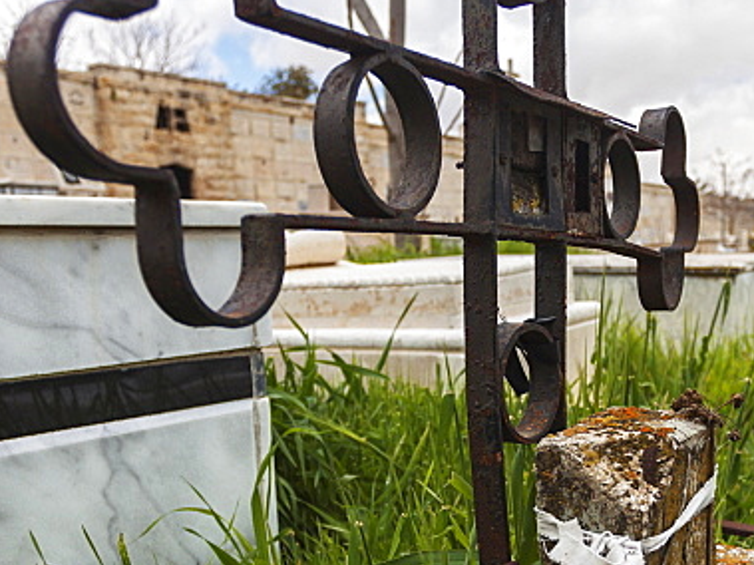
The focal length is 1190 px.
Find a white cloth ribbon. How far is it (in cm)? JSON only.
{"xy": [615, 552], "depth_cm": 91.2}
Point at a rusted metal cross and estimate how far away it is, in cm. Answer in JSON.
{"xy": [502, 112], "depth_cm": 101.3}
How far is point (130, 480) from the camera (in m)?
1.476
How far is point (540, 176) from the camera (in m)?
1.090
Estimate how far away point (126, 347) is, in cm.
145.9
